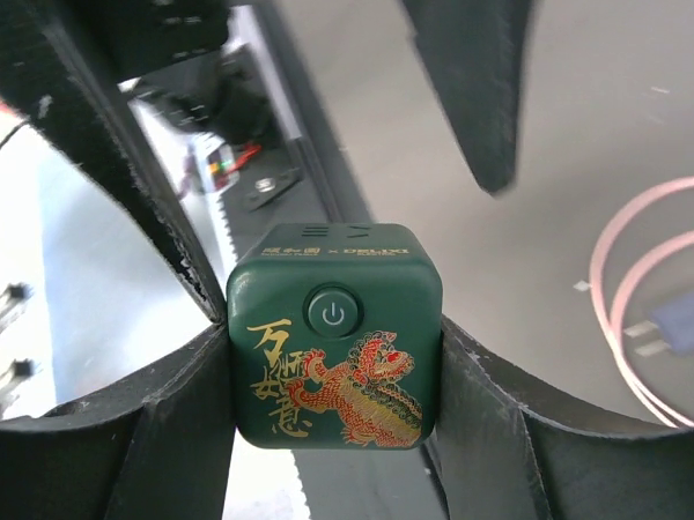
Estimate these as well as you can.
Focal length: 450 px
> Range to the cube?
11.6 cm.
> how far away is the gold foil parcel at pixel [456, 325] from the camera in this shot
Not in the image.
